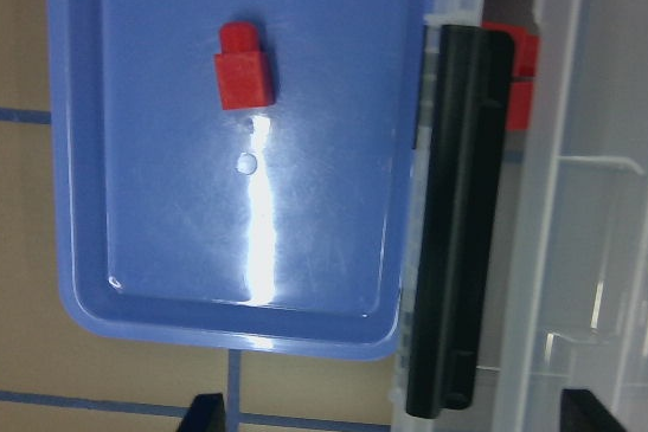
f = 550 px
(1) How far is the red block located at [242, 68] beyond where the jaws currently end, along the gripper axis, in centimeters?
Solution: 22.3
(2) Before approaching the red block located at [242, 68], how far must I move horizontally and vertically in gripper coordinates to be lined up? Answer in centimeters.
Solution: 8.4 left and 12.6 up
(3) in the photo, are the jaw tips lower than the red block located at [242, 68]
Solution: yes
